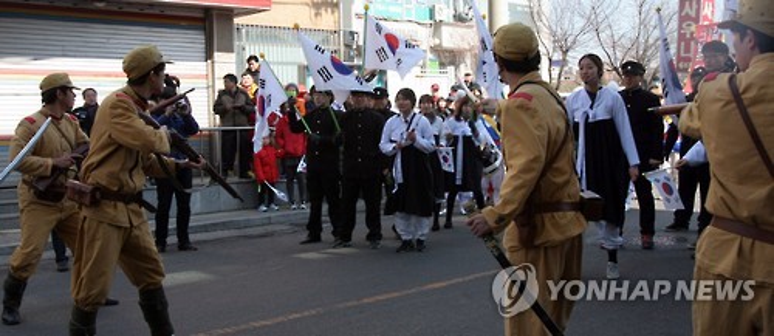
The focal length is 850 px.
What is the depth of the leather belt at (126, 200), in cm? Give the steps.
Opposite edges: (96, 191), (155, 206)
Actual size: about 36.3 cm
Apparent size = sqrt((155 - 96)^2 + (206 - 191)^2) = 61 px
Depth = focal length * actual size / apparent size = 850 * 36.3 / 61 = 505.8 cm
